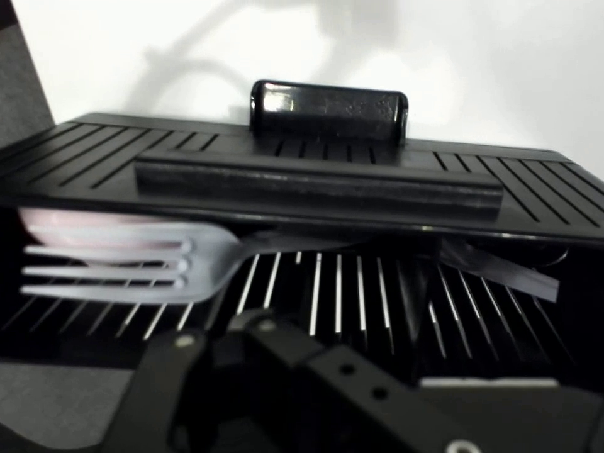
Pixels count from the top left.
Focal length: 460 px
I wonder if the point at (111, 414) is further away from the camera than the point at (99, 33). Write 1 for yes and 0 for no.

1

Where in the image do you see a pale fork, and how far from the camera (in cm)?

(202, 267), 14 centimeters

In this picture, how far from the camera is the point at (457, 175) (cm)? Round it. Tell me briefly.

The point at (457, 175) sits about 15 centimeters away.

